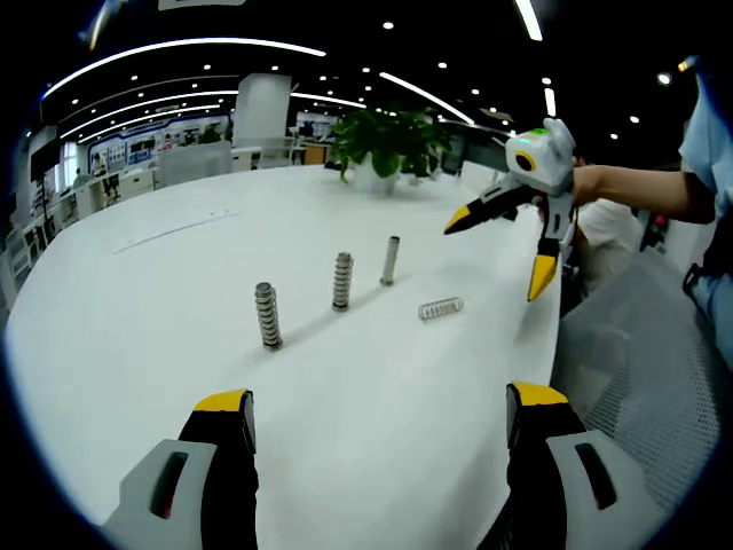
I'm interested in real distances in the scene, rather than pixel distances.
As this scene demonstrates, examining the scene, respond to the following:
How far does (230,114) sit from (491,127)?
21.796ft

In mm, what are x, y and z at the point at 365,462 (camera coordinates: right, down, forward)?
(-7, 113, 118)

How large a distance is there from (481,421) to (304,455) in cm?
12.8

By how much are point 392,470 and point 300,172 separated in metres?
1.032

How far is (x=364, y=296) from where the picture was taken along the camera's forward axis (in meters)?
0.265

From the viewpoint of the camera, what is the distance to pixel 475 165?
1284 millimetres

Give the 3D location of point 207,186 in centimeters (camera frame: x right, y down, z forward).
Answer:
(-58.0, -31.7, 64.5)

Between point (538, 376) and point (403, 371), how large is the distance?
14.1 cm

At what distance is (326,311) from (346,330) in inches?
1.26

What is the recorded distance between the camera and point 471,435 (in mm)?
138

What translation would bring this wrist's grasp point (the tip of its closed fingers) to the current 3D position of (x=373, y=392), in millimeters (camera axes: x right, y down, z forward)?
(-5, 26, 51)

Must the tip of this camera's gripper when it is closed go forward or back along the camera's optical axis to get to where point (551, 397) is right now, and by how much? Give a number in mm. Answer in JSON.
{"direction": "back", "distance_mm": 40}

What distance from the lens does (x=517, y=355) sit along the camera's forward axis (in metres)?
0.212

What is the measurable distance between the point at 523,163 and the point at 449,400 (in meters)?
0.256

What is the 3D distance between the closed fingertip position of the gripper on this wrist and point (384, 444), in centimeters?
5.1

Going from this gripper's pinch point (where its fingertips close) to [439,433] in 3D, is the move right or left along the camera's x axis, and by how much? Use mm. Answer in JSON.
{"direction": "right", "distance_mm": 40}

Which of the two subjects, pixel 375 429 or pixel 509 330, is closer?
pixel 375 429

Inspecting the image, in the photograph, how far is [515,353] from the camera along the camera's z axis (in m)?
0.214

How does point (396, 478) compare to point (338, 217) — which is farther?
point (338, 217)

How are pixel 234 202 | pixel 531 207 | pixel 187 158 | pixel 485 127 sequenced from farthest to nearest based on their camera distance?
pixel 485 127, pixel 531 207, pixel 187 158, pixel 234 202

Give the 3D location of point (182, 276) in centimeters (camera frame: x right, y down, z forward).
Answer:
(-24.6, -0.2, 23.7)

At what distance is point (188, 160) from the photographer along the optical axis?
0.889 m

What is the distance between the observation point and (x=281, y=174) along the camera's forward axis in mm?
848

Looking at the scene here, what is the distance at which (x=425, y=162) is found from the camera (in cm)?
65.7

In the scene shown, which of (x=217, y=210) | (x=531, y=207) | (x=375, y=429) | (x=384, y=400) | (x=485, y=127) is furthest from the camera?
(x=485, y=127)

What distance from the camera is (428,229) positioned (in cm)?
48.9

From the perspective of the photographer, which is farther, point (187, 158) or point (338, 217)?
point (187, 158)
